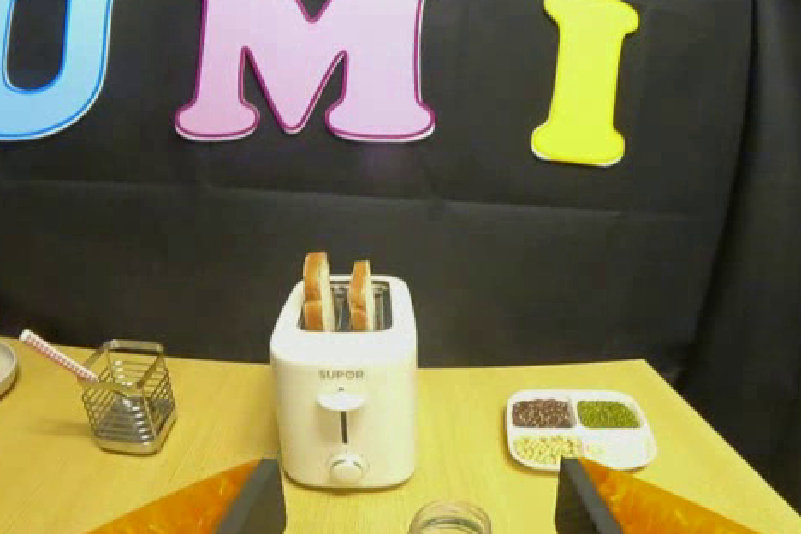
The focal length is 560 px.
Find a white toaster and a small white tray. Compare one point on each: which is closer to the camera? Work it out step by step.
White toaster: pixel (341, 372), depth ≈ 40.8 cm
Small white tray: pixel (615, 445), depth ≈ 50.0 cm
Comparison: 40.8 < 50.0
Answer: white toaster
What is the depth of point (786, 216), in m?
0.81
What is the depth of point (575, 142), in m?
0.78
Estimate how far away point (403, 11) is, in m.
0.69
